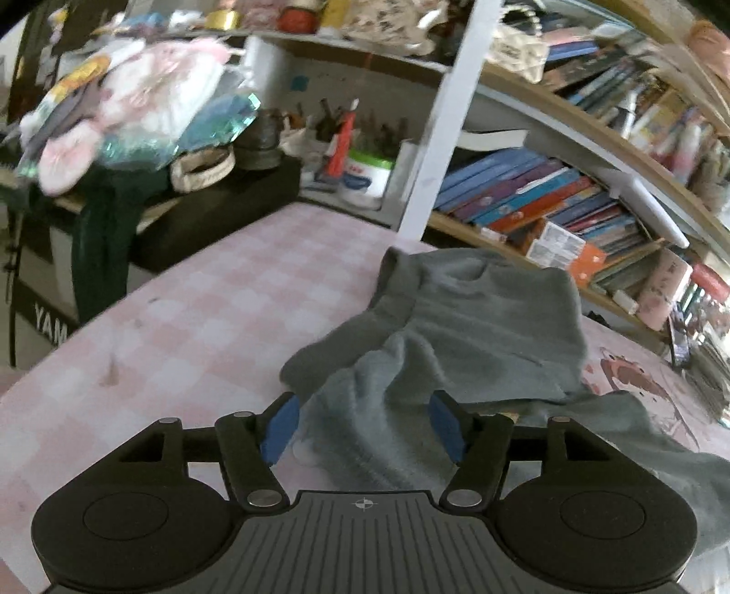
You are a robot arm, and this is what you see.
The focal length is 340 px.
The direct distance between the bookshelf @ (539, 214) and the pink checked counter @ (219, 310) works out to 56.0 centimetres.
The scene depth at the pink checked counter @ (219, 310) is 25.1 centimetres.
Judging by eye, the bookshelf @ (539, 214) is 55.3 centimetres from the camera.
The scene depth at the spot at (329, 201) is 60.7 centimetres.
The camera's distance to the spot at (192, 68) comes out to 29.1 centimetres.
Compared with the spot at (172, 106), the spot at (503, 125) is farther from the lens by 33.5 centimetres.
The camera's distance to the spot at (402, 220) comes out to 53.8 centimetres.
